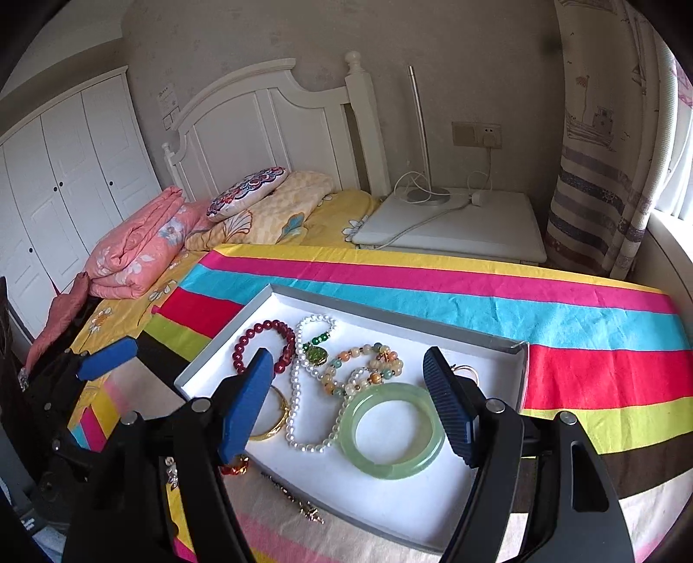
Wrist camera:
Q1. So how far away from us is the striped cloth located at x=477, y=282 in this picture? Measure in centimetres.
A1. Roughly 29.1 cm.

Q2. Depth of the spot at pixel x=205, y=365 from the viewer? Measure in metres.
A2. Roughly 0.253 m from the viewpoint.

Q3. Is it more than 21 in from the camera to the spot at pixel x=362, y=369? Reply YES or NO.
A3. NO

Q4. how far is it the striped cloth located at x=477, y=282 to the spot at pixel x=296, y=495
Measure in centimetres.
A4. Straight line: 28.4 cm.

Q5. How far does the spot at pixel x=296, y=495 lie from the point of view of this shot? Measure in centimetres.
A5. Estimated at 14.4 cm.

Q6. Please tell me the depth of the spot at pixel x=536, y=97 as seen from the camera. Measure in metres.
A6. About 0.524 m from the camera.

